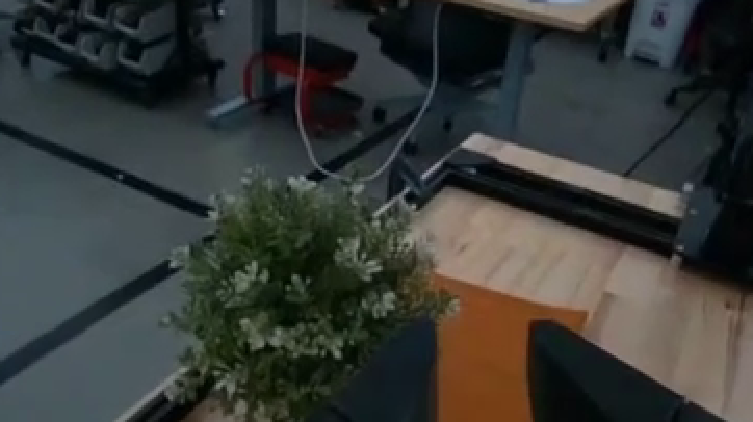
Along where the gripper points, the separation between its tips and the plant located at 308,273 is 28.4 centimeters.
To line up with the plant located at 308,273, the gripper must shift left.
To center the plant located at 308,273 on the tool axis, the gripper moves 8.1 centimeters left and 10.4 centimeters down.
